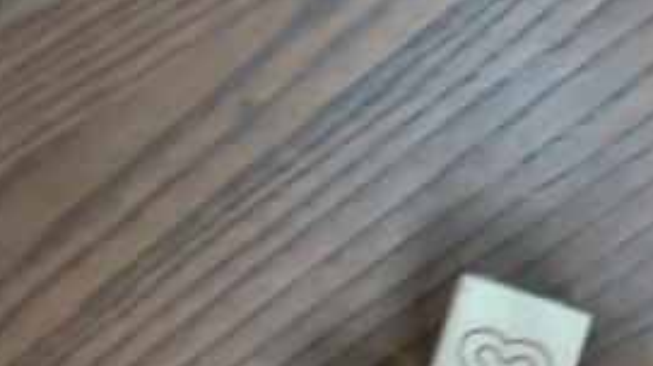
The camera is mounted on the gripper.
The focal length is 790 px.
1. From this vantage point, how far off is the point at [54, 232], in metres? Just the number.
0.216
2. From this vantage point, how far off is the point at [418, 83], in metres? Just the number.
0.198
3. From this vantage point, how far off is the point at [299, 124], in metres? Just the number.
0.204
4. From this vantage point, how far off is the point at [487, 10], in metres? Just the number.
0.196
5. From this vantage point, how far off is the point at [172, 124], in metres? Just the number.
0.211
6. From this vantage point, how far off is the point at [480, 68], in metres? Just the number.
0.195
